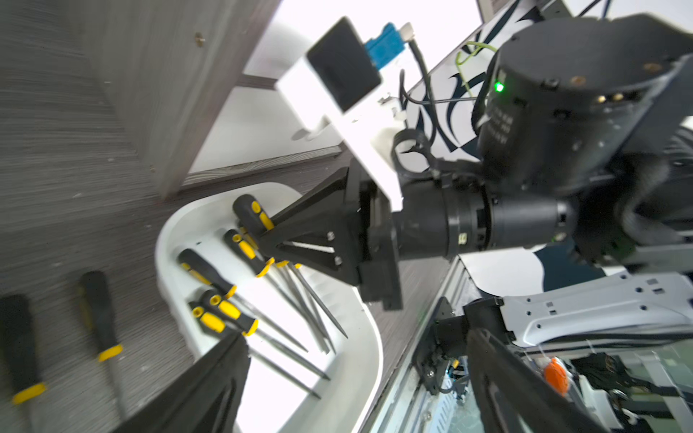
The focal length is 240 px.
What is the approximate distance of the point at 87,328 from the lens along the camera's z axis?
0.182 m

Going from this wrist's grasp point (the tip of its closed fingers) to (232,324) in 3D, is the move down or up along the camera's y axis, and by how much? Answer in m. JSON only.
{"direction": "down", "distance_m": 0.057}

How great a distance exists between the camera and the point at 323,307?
1.049 ft

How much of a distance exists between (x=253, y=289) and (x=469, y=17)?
0.387m

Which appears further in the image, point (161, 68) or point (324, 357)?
point (324, 357)

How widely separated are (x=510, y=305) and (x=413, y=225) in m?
0.343

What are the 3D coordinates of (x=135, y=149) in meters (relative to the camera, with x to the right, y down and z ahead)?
(-0.229, -0.058, 0.253)

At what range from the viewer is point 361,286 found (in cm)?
15.6

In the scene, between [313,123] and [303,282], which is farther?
[303,282]

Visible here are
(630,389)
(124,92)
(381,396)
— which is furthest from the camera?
(630,389)

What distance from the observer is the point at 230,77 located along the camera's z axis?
6.34 inches

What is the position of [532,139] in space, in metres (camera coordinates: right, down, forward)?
(0.080, -0.029, 0.108)

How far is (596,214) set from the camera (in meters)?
0.137

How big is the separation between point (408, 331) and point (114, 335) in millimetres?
396

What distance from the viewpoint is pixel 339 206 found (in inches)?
5.85

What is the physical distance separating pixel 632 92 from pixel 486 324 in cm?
40.0

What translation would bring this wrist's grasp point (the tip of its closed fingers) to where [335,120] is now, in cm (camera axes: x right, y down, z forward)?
(-0.9, -9.1, 2.4)

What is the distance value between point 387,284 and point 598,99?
0.121 metres

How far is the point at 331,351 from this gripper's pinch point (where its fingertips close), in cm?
24.9

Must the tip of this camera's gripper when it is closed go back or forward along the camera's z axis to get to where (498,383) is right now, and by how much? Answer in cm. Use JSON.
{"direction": "back", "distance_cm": 1.9}

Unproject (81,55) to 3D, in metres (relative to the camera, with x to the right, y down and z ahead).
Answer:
(-0.288, -0.152, 0.256)

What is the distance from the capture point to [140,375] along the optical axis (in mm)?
191

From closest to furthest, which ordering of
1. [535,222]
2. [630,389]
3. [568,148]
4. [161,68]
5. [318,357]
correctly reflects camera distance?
1. [568,148]
2. [535,222]
3. [161,68]
4. [318,357]
5. [630,389]

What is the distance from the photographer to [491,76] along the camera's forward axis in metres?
0.110

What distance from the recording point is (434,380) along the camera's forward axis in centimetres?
40.8

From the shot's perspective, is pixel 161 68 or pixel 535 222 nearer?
pixel 535 222

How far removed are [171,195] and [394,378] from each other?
377 millimetres
